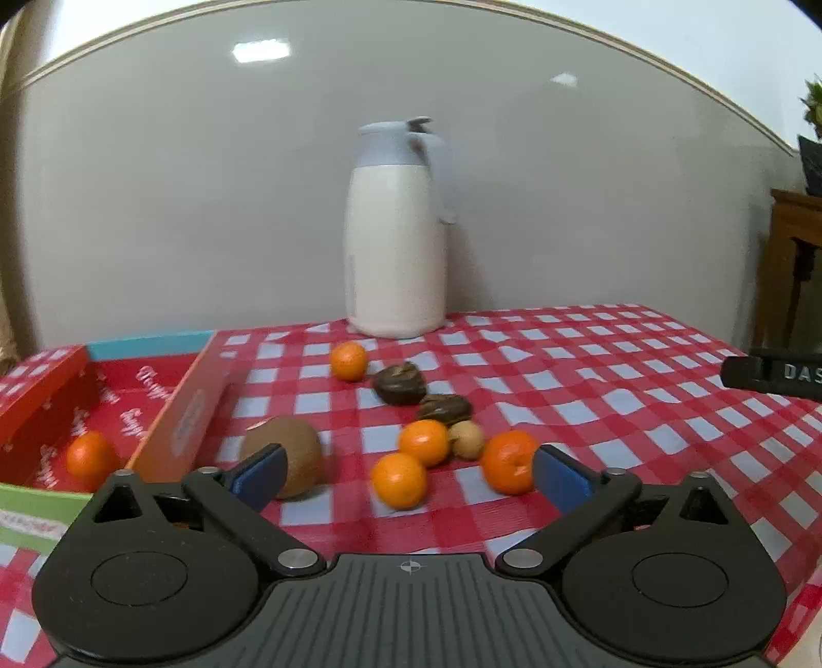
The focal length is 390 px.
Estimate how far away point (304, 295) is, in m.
0.56
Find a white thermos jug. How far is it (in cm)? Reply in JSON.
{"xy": [395, 231], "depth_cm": 41.8}
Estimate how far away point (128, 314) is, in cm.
50.5
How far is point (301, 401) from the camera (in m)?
0.33
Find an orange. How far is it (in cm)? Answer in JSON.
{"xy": [91, 458], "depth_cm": 17.8}
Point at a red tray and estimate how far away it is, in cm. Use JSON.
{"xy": [192, 405], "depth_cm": 24.8}
